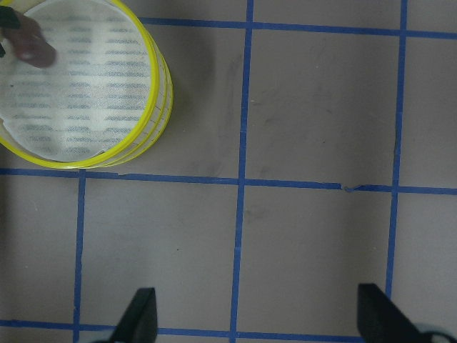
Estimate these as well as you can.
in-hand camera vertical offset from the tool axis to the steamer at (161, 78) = Up: 14.7 centimetres
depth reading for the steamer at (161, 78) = 39.6 centimetres
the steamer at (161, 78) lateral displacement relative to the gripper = Left: 9.6 centimetres
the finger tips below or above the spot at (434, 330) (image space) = Above
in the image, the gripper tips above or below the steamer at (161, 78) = Below
